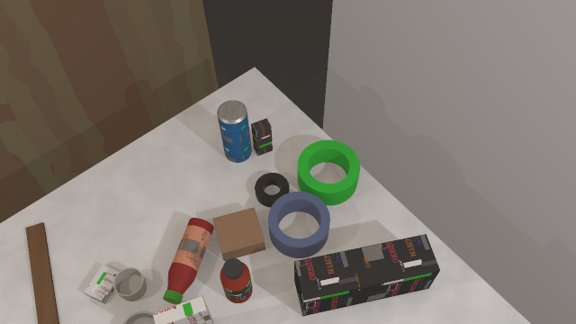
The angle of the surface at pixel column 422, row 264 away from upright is 90 degrees.
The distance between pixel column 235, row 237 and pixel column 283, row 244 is 0.09 m.
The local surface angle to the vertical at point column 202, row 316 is 1 degree.
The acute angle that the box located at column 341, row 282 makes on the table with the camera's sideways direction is 12 degrees.
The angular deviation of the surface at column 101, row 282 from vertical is 90 degrees.
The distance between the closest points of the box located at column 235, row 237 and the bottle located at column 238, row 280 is 0.03 m.
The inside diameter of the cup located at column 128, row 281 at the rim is 0.04 m.
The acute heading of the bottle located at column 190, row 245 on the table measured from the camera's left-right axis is 75 degrees.
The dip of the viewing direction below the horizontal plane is 58 degrees.
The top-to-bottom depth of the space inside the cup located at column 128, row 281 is 0.03 m.
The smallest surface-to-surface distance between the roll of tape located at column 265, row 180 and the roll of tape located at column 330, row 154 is 0.02 m.
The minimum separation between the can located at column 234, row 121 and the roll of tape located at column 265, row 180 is 0.05 m.
